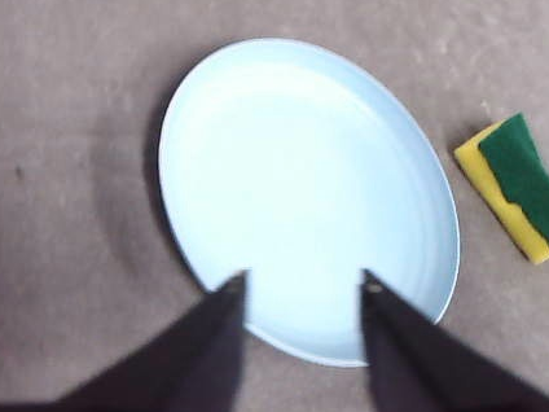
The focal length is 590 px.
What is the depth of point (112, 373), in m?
0.088
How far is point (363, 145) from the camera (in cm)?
40.1
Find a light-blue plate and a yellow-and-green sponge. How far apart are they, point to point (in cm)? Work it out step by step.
Light-blue plate: pixel (301, 176), depth ≈ 36.2 cm
Yellow-and-green sponge: pixel (543, 215), depth ≈ 43.7 cm
Offset in the image plane ≈ 18.2 cm
Depth offset = 43.7 - 36.2 = 7.5 cm
Distance = √(offset in the image plane² + depth offset²) = √(18.2² + 7.5²) = 19.7 cm
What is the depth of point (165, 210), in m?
0.310
